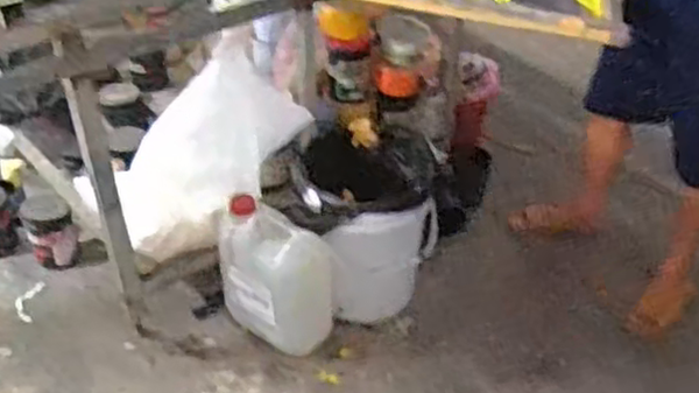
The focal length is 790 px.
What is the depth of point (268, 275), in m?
1.609
